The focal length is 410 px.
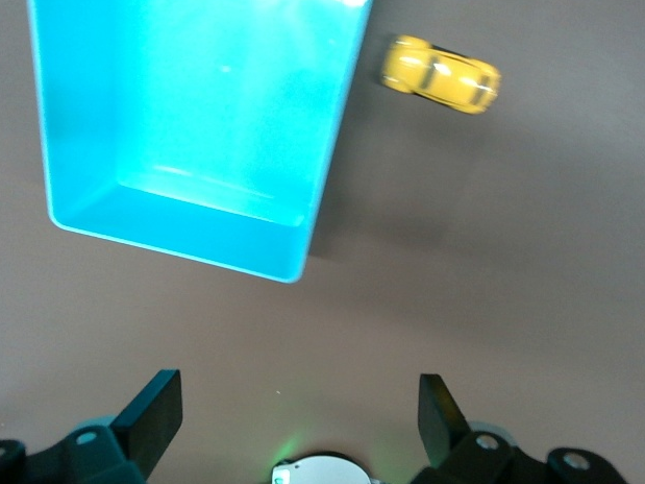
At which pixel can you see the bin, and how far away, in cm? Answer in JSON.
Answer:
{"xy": [188, 214], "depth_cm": 44.7}

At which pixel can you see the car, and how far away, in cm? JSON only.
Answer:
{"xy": [442, 76], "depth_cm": 36.2}

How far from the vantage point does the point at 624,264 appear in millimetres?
466

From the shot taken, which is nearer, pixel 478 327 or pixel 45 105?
pixel 45 105

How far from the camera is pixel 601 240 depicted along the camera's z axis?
45.5cm

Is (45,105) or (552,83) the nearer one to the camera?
(45,105)

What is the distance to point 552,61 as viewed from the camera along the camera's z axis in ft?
1.24

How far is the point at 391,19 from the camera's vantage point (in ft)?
1.22

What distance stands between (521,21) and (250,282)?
15.75 inches

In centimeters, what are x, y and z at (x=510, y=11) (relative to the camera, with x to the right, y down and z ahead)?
(17.0, -20.8, 36.2)

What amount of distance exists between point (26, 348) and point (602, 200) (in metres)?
0.79

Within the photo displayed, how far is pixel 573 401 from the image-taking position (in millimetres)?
569

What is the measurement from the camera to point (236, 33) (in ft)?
1.26

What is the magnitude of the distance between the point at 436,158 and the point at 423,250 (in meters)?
0.11

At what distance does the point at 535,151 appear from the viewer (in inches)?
16.34

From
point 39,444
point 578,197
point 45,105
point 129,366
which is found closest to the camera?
point 45,105

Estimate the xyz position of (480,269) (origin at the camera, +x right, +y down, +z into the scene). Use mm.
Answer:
(190, 33, 482)

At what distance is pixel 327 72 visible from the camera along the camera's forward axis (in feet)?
1.30

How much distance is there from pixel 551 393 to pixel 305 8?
58.4 centimetres
